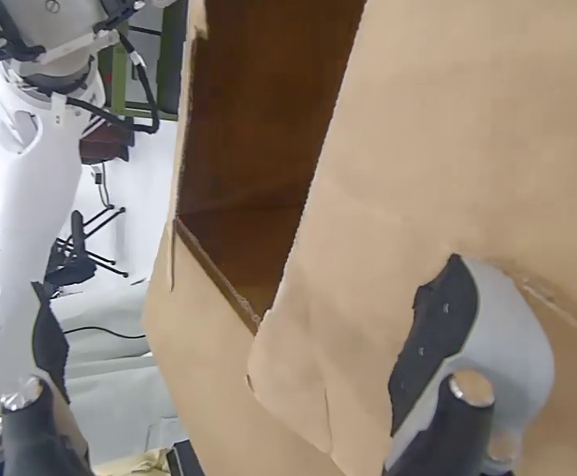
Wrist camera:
Question: Along the viewing direction, how far away is point (x=6, y=119)?
1) 18.3 cm 2) 54.0 cm 3) 31.4 cm
Answer: 3

Question: Along the viewing direction, how far away is point (x=502, y=170)?
1) 10.7 cm 2) 23.3 cm
Answer: 1

Question: Along the viewing direction, how far away is point (x=427, y=22)?
1) 11.6 cm 2) 6.3 cm
Answer: 1

Question: Along the viewing direction, how far away is point (x=233, y=190)?
1) 24.5 cm 2) 35.4 cm
Answer: 2

